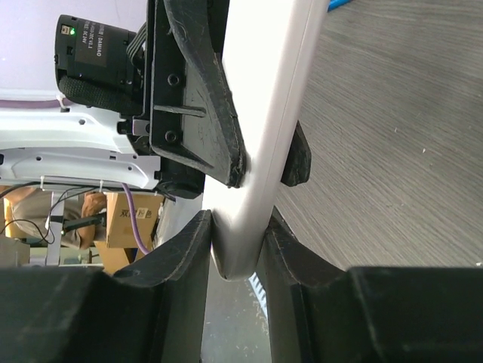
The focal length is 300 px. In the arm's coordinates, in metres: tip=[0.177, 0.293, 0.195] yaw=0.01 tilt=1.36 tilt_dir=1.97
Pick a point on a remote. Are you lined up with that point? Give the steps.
Remote: pixel (261, 135)
Spot straight below the gripper: (433, 233)
Error right in the picture: about 0.055 m (measured parallel to the ground, though from here the point appears left of the landing spot)
Error up in the picture: about 0.018 m
Picture right, in the arm's axes = (cos(yaw), sin(yaw)) = (cos(0.01), sin(0.01)) = (1.000, 0.010)
Picture up, in the arm's axes = (-sin(yaw), cos(yaw)) = (-0.010, 1.000)
Move = error right * picture right + error up * picture up = 0.055 * (1.000, 0.010) + 0.018 * (-0.010, 1.000) = (0.055, 0.019) m
New position = tip + move = (0.177, 0.293) + (0.055, 0.019) = (0.232, 0.312) m
Distance to move = sqrt(0.055^2 + 0.019^2) = 0.058 m
Lined up (within 0.02 m)? 0.058 >= 0.02, so no
